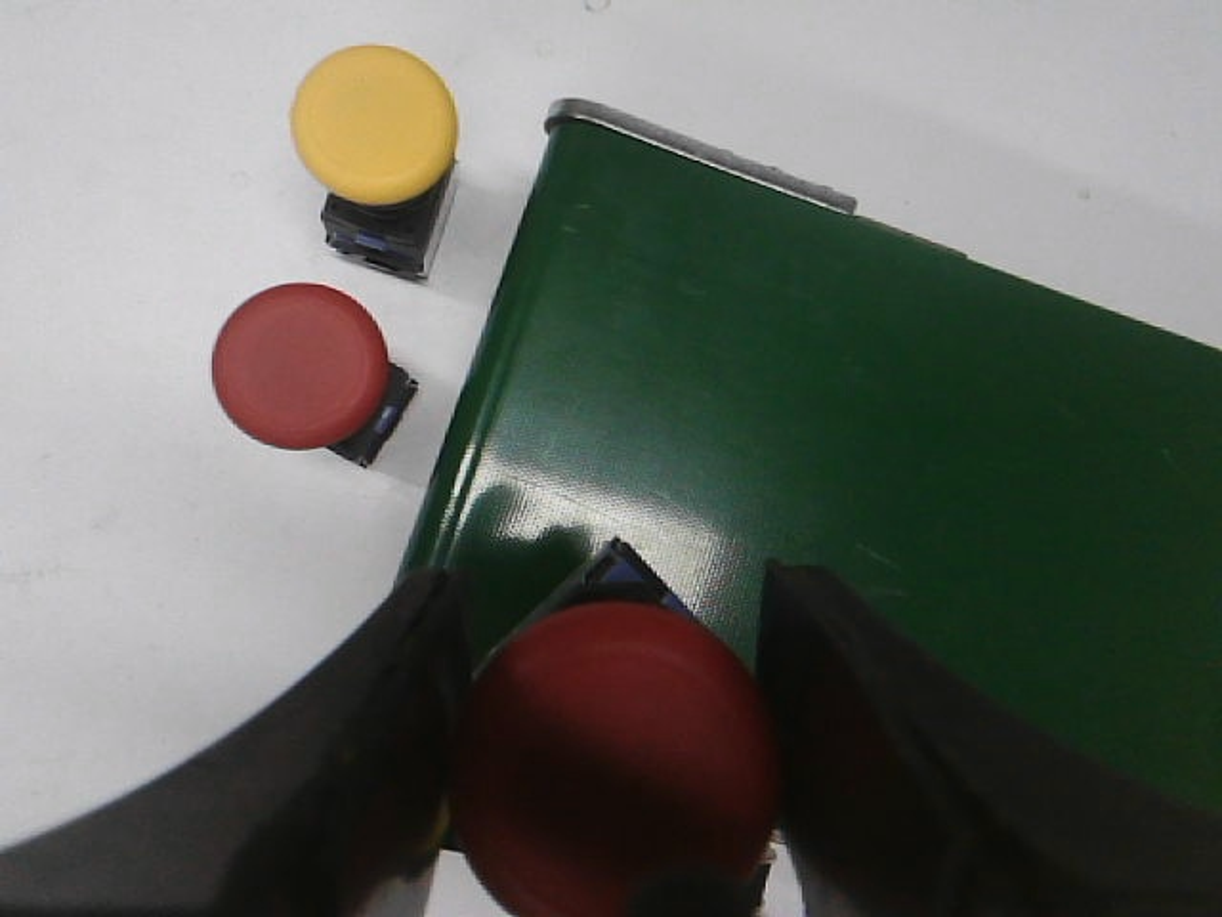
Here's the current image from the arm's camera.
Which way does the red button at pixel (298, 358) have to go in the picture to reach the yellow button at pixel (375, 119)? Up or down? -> Up.
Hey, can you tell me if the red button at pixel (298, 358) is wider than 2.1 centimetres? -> Yes.
